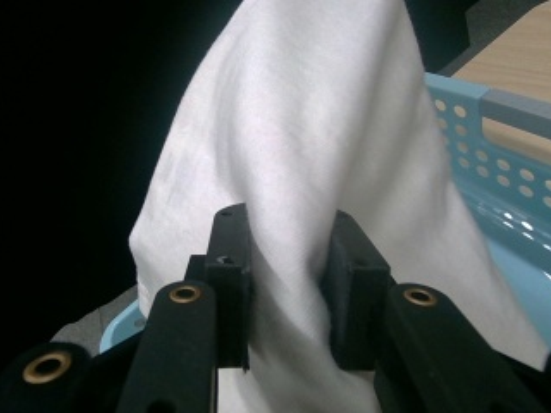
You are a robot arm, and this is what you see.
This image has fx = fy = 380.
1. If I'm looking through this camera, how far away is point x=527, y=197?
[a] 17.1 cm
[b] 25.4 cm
[b] 25.4 cm
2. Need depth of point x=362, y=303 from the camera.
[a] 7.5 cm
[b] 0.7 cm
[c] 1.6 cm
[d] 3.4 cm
[a] 7.5 cm
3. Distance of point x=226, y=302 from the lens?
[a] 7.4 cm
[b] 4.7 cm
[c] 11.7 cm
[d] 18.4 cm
[a] 7.4 cm
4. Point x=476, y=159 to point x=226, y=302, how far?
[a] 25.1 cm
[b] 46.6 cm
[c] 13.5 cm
[a] 25.1 cm
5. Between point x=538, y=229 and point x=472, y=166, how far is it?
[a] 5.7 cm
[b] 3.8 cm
[a] 5.7 cm
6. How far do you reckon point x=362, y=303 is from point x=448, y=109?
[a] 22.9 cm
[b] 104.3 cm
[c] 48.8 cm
[a] 22.9 cm
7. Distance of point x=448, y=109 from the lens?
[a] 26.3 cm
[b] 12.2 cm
[a] 26.3 cm
